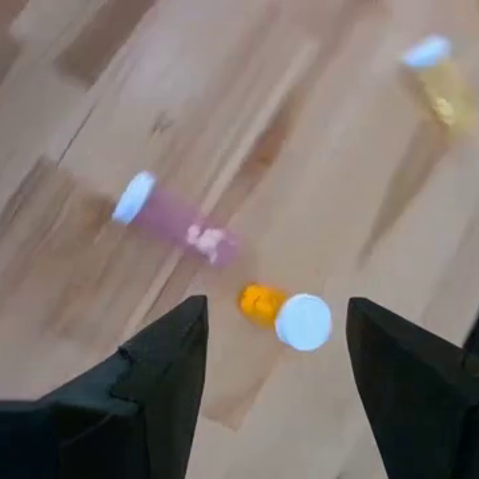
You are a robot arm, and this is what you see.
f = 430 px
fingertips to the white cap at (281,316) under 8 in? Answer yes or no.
yes
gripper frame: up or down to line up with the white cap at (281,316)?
down
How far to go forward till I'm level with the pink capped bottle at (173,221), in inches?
5.2 in
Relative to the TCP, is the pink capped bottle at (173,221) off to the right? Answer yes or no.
no
